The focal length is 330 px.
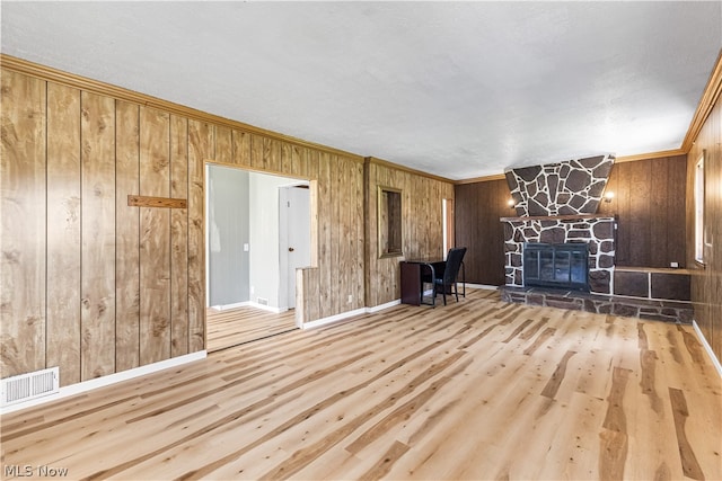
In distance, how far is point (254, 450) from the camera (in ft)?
6.30

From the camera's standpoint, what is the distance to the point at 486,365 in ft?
10.3

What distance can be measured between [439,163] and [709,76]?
3.54 metres

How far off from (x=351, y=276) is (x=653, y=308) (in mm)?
4347

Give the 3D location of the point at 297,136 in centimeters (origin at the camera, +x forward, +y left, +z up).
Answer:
(414, 81, 131)

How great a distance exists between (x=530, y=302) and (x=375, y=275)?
281 centimetres

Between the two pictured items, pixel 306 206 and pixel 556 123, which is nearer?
pixel 556 123

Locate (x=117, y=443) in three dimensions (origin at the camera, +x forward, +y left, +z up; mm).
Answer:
(2004, 1488, -1243)

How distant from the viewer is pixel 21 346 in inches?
93.9

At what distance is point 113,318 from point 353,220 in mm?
3245

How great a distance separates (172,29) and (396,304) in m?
4.87

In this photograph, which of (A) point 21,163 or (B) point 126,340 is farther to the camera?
(B) point 126,340

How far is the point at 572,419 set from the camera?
2.20 m

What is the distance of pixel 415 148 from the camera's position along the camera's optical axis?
4.79 meters

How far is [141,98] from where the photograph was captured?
9.46ft

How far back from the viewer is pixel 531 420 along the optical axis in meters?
2.20

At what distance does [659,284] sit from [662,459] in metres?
4.28

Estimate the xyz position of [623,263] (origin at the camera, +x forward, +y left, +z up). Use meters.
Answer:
(5.66, -4.54, -0.39)

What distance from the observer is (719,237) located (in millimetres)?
2861

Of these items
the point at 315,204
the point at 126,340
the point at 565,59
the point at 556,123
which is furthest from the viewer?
the point at 315,204

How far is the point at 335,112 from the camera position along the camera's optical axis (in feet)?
11.0

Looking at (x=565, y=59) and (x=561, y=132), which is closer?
(x=565, y=59)

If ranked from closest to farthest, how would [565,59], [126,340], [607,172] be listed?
[565,59], [126,340], [607,172]
